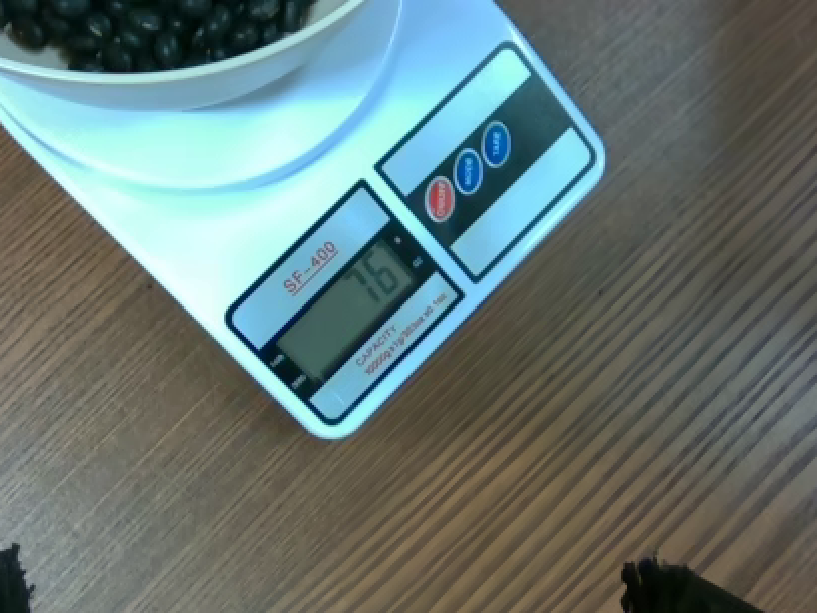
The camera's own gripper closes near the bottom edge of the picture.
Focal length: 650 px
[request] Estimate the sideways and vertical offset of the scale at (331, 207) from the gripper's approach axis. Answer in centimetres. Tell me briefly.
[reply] Shift 0.4 cm left and 2.2 cm up.
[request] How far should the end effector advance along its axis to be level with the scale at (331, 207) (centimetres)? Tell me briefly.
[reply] Still 15.1 cm.
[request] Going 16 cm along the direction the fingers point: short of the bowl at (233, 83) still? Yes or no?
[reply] no
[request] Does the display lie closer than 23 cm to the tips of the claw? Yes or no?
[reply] yes
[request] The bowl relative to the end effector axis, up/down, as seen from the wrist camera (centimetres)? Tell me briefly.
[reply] Move 6.4 cm up.
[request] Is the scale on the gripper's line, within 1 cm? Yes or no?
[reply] no
